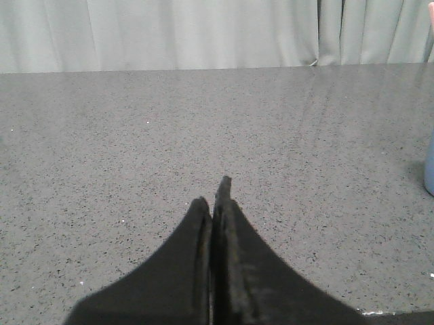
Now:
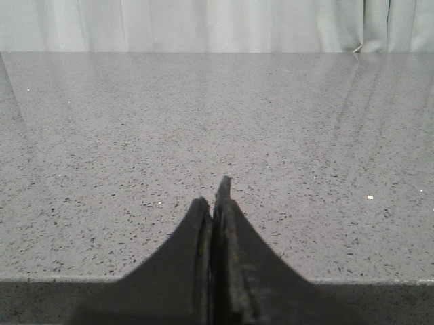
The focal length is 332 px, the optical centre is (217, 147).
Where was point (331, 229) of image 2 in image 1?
hidden
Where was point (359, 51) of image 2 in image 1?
[315, 65]
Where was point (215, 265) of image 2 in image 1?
on the gripper
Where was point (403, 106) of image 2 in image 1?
[342, 137]
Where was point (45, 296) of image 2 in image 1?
out of view
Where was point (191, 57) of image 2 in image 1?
[162, 76]
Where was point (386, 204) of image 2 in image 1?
[314, 246]
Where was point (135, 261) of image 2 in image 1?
hidden
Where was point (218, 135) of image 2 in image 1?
[187, 177]
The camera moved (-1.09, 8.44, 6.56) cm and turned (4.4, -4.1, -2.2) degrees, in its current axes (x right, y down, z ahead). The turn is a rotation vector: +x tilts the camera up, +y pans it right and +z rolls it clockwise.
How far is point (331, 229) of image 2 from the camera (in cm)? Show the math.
In image 1: hidden, so can't triangulate
Estimated depth ≈ 22.5 cm
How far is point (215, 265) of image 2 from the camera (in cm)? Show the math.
In image 1: it moves with the camera, so can't triangulate
Estimated depth ≈ 9.5 cm
